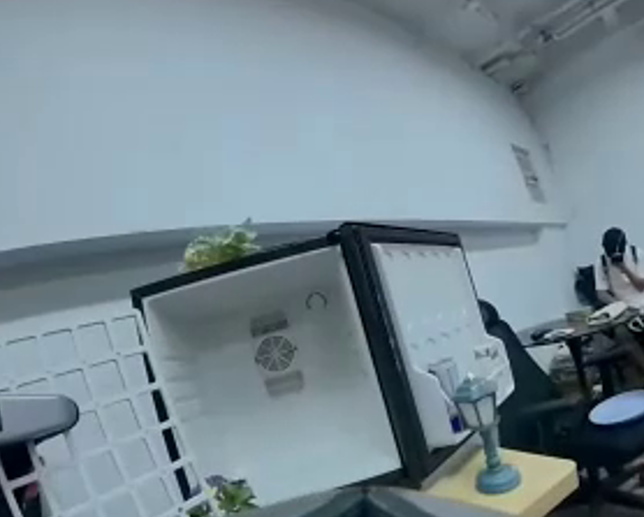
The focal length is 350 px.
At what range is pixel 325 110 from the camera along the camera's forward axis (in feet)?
5.445

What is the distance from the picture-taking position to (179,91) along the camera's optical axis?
126.4cm

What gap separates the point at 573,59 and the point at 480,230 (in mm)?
2524

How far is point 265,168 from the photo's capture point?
53.37 inches

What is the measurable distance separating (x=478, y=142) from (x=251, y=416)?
8.084 feet

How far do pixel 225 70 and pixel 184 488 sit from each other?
4.912 feet

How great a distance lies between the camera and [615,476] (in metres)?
0.897

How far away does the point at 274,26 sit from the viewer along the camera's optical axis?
1680mm

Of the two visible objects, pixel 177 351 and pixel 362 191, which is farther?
pixel 362 191

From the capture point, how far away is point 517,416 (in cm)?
90.0

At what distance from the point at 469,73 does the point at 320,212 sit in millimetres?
2468

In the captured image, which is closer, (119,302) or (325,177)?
(119,302)

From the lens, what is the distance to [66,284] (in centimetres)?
97.6

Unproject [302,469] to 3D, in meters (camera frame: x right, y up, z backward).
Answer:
(-0.050, -0.425, -0.634)

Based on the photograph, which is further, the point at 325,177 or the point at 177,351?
the point at 325,177

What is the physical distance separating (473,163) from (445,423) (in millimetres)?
2179

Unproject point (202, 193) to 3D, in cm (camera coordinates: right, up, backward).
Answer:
(-40.1, 22.2, -117.4)

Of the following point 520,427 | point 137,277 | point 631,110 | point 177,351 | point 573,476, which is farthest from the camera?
point 631,110

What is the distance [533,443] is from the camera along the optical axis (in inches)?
34.64

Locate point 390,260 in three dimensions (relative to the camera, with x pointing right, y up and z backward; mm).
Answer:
(124, -3, -631)

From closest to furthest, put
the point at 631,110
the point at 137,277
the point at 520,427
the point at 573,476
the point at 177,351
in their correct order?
the point at 573,476, the point at 177,351, the point at 520,427, the point at 137,277, the point at 631,110

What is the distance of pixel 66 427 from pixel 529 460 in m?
0.629

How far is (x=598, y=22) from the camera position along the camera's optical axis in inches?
101.14
